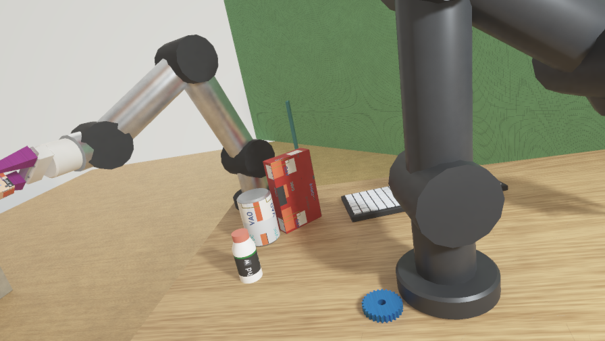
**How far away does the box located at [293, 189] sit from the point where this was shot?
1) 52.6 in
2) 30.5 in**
2)

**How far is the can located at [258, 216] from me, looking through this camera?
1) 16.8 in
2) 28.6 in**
2)

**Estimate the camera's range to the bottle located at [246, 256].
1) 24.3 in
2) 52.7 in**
1)

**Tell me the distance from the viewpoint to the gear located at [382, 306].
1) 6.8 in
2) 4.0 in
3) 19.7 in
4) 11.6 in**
3)

